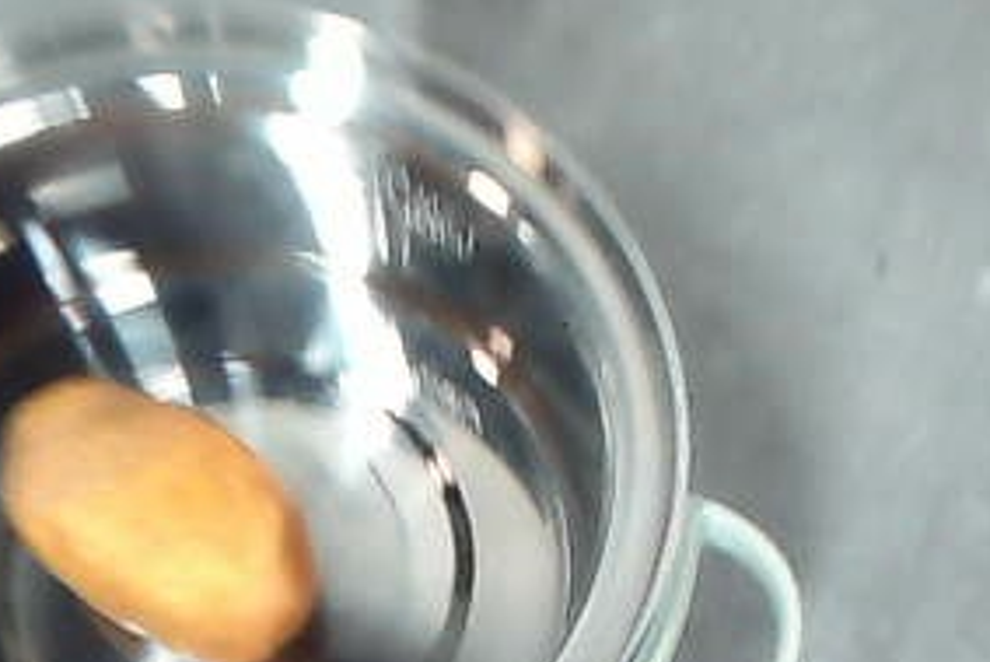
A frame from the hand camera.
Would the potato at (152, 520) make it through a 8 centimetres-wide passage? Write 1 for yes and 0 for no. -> 1
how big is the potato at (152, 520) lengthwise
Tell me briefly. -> About 9 centimetres, I think.
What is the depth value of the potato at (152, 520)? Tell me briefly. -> It's roughly 40 centimetres from the lens.
